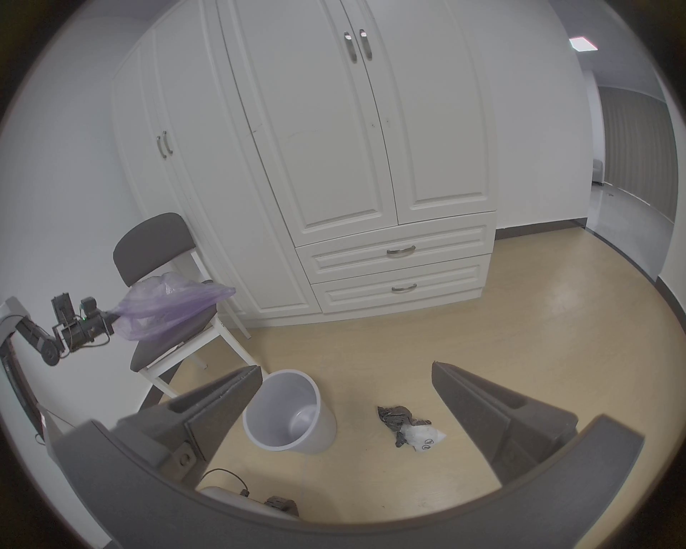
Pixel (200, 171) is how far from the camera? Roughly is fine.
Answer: It's 0.54 metres away.
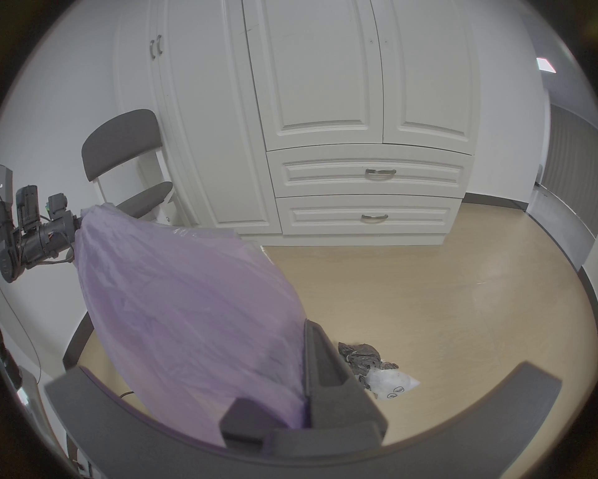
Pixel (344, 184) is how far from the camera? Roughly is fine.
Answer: It's 0.56 metres away.
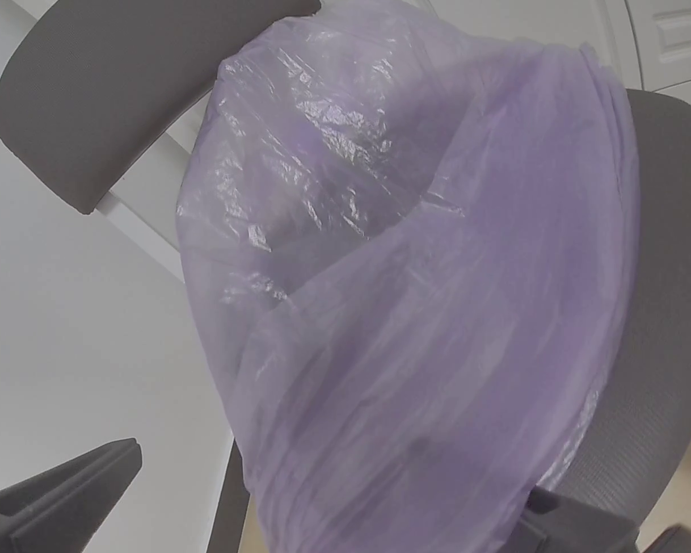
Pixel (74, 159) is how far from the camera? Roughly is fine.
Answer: It's 0.20 metres away.
